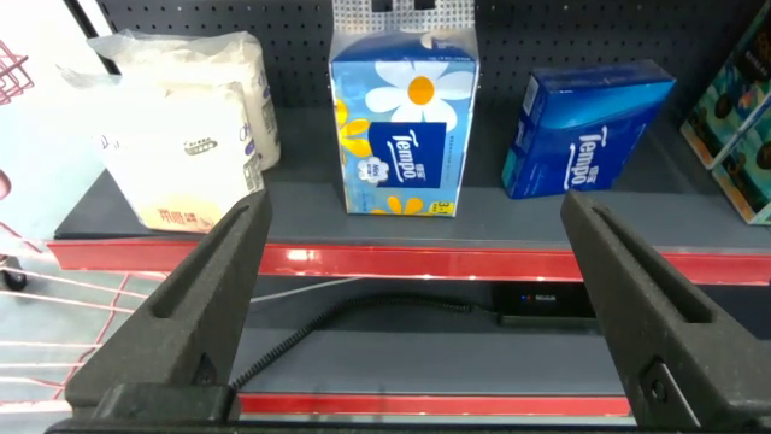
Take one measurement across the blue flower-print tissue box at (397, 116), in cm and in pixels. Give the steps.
Real size ≈ 13.1 cm
Edges: (335, 109), (470, 125)
Size in the image = √((470 − 335)² + (125 − 109)²) = 136 px
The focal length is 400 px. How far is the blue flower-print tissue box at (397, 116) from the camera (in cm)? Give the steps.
Depth = focal length × real size / size in the image = 400 × 13.1 / 136 = 38.5 cm
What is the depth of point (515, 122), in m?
0.624
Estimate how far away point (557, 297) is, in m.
0.821
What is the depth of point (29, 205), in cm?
87.1
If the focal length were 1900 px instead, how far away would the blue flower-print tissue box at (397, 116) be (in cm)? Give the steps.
Depth = focal length × real size / size in the image = 1900 × 13.1 / 136 = 183.0 cm
